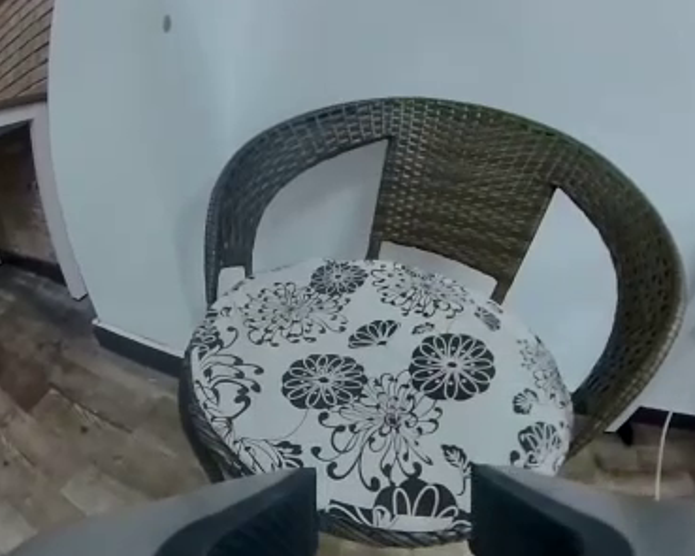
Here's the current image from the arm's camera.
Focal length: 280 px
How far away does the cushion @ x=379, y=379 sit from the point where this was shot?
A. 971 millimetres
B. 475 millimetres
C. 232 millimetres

C

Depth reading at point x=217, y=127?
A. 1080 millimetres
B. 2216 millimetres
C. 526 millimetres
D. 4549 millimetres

C

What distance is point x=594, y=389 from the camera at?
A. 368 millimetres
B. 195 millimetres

B

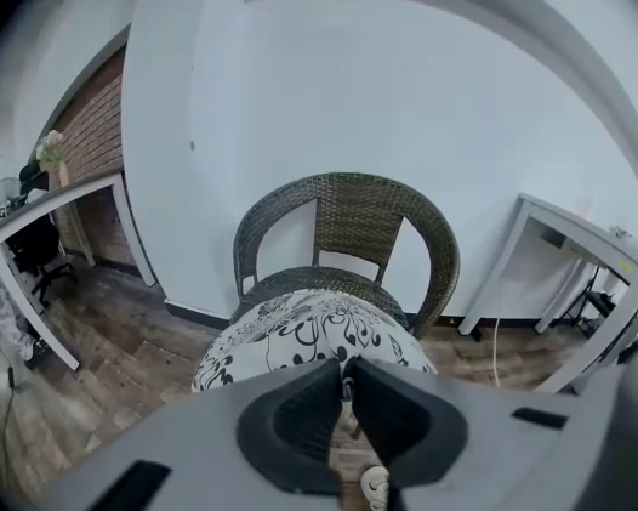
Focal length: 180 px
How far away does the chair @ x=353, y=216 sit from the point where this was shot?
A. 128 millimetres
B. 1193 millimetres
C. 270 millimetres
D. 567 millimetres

D

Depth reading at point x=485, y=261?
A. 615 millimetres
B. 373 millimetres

A

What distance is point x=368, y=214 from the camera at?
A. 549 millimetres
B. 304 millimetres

A

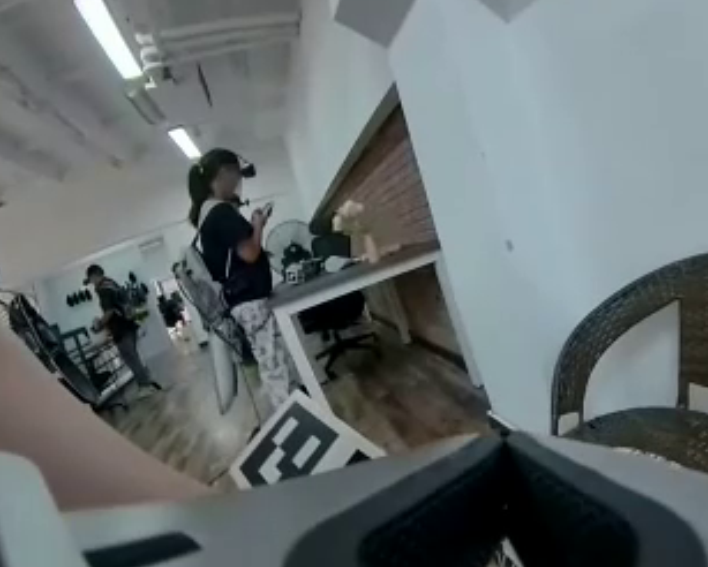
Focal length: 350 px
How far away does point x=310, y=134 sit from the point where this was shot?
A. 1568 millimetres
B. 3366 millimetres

B

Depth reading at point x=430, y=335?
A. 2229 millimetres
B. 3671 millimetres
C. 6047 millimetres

A

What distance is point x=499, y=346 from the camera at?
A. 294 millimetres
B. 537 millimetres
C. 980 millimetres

C

